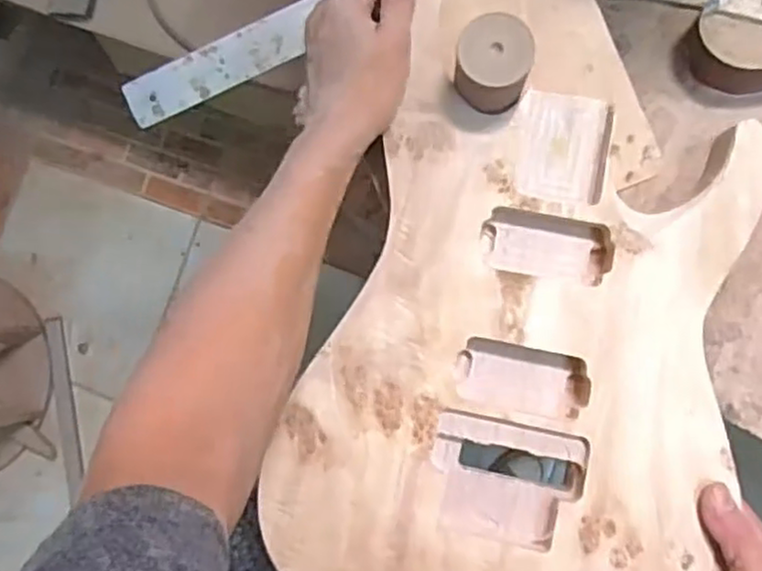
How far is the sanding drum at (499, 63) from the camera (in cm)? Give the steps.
Opposite edges: (496, 11), (496, 115)
Actual span ≈ 6.7 cm
Apparent span = 115 − 11 = 104 px
Focal length ≈ 710 px
Distance from the camera = focal length × actual span ÷ apparent span = 710 × 6.7 ÷ 104 = 45.7 cm
